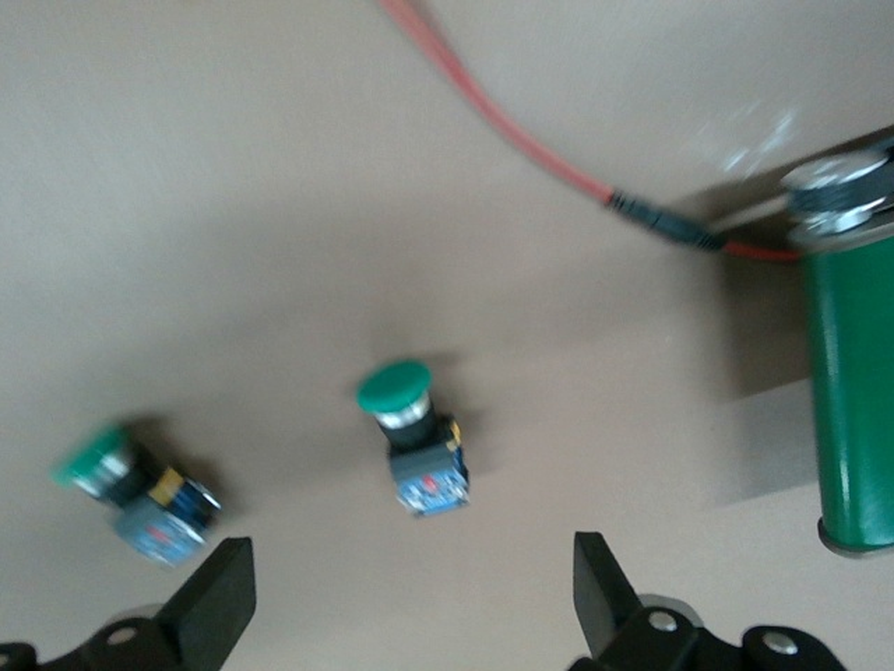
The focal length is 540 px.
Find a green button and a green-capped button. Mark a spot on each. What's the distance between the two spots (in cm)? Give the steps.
Green button: pixel (396, 385), depth ≈ 26.4 cm
Green-capped button: pixel (78, 467), depth ≈ 27.0 cm
Gap in the image plane ≈ 16.6 cm
Depth gap = 27.0 − 26.4 = 0.6 cm
Distance = √(gap in the image plane² + depth gap²) = √(16.6² + 0.6²) = 16.6 cm
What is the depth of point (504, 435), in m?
0.30
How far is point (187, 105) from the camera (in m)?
0.23
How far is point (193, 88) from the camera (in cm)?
22.9
